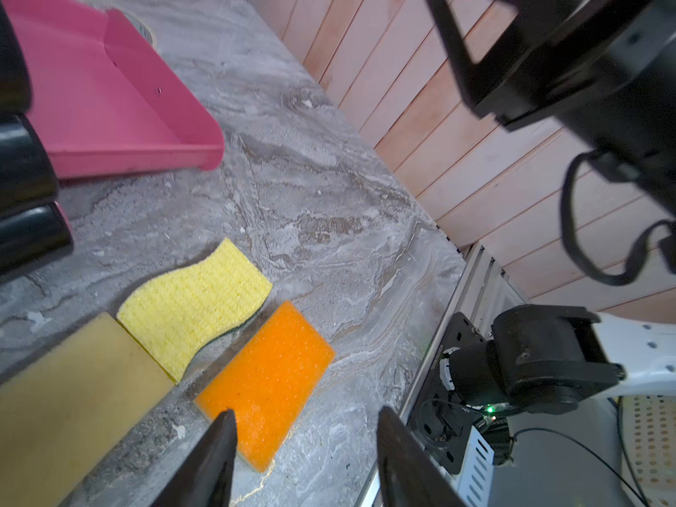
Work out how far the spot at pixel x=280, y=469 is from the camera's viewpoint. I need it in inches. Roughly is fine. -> 9
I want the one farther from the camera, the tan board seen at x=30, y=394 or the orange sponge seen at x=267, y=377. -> orange sponge
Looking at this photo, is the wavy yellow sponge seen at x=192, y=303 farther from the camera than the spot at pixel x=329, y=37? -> No.
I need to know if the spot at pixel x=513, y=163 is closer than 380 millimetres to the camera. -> No.
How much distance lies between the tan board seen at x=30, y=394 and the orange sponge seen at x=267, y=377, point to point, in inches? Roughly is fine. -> 6
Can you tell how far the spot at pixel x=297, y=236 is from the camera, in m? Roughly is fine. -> 0.34
